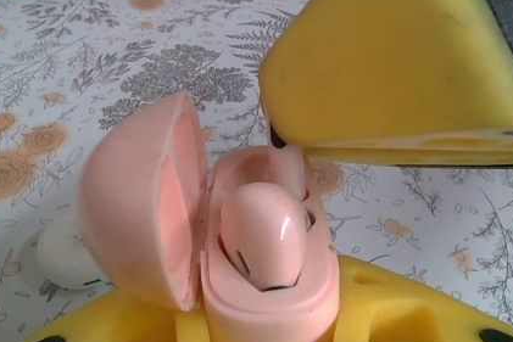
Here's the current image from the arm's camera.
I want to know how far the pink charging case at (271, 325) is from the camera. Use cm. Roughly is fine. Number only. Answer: 6
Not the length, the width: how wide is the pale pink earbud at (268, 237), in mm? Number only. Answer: 13
